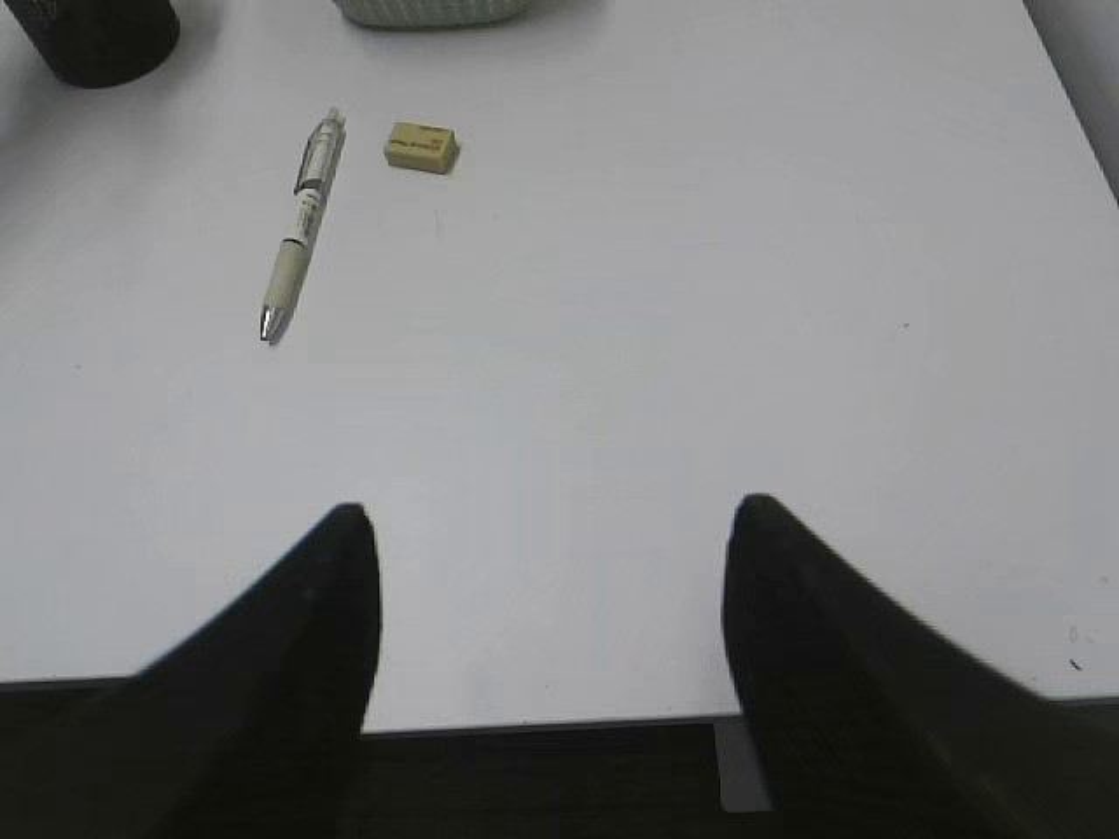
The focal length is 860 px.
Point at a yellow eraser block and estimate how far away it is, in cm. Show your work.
Pixel: (417, 147)
Edge pixels: (388, 142), (457, 153)
Apparent size = √((457 − 388)² + (153 − 142)²) = 70 px
Physical size ≈ 3.5 cm
Distance from the camera = focal length × physical size ÷ apparent size = 860 × 3.5 ÷ 70 = 43.0 cm
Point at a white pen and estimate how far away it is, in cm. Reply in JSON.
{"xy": [324, 144], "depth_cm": 44.6}
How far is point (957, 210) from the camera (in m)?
0.398
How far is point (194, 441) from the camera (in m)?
0.367
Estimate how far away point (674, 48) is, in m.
0.465
